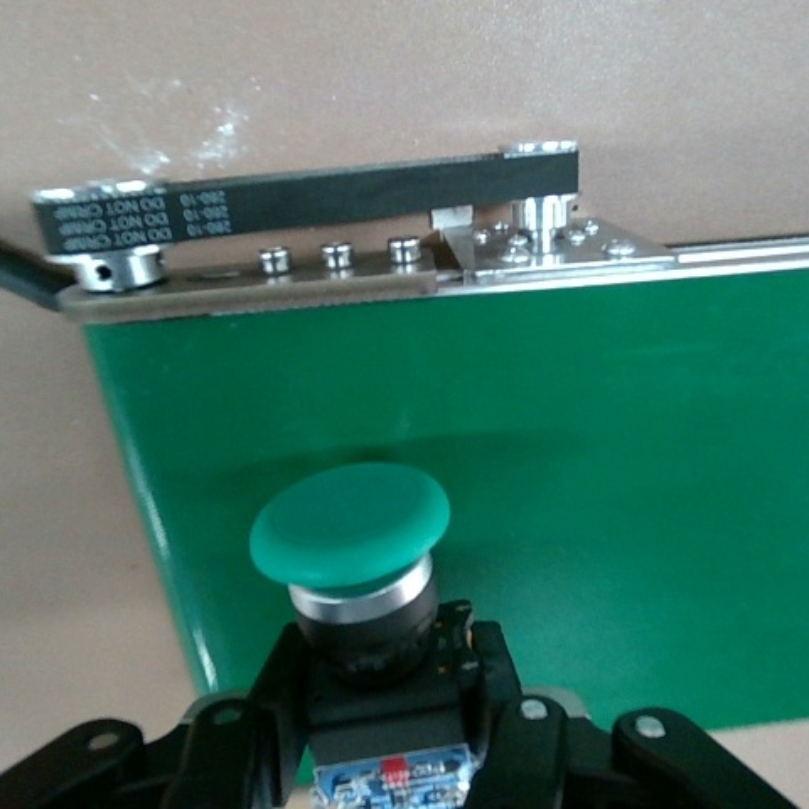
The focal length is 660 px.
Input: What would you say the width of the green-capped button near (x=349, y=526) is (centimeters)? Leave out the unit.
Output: 4.2
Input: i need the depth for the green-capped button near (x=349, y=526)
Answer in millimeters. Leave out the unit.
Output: 136
